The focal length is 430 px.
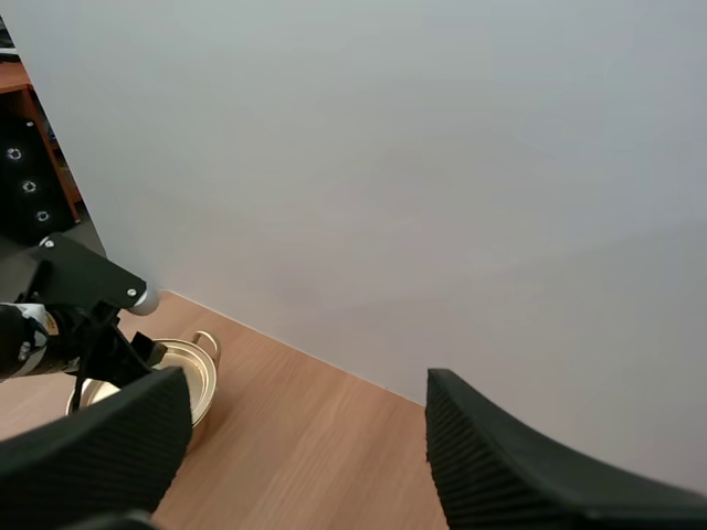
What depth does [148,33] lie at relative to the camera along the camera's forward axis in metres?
0.48

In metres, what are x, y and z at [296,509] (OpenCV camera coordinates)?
(-0.068, 0.274, 0.485)

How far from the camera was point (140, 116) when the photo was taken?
558mm

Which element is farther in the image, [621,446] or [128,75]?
[128,75]

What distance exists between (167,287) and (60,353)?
0.44 metres

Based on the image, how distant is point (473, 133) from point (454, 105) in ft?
0.09

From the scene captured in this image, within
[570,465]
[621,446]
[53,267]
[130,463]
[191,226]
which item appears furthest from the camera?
[191,226]

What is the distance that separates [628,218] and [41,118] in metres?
2.47

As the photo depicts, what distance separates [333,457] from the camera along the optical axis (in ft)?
1.76

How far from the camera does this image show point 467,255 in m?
0.44

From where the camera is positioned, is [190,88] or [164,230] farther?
[164,230]

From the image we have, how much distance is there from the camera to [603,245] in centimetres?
36.8

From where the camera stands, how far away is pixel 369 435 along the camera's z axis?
1.843 ft

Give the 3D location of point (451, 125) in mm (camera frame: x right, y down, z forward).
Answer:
(83, -127, 375)

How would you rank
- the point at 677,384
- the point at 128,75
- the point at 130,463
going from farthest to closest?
the point at 128,75, the point at 677,384, the point at 130,463

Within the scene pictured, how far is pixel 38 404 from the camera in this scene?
0.58 metres

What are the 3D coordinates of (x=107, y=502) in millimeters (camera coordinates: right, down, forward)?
(-47, 44, 80)

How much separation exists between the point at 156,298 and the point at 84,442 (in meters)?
0.33

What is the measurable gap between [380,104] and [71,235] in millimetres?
2371

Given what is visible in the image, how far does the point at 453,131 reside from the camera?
0.38m

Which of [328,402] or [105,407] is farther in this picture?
[328,402]

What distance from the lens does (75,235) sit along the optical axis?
2.22 m

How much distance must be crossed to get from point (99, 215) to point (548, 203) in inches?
28.72
